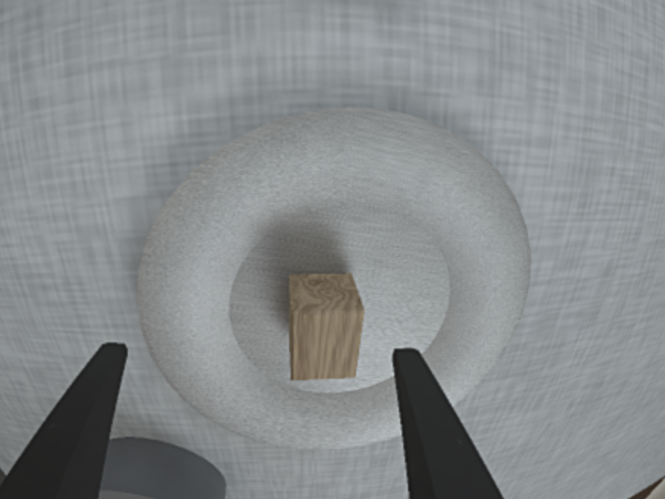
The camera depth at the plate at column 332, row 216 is seventeen centimetres.
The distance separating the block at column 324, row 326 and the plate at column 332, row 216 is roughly five centimetres.
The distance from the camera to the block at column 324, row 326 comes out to fifteen centimetres.
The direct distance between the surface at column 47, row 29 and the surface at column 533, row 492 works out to fifty-nine centimetres.
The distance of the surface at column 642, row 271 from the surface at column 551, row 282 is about ten centimetres.
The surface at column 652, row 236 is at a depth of twenty-one centimetres.
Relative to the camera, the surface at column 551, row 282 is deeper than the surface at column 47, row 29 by ten centimetres.
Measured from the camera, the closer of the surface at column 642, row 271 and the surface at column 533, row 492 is the surface at column 642, row 271.
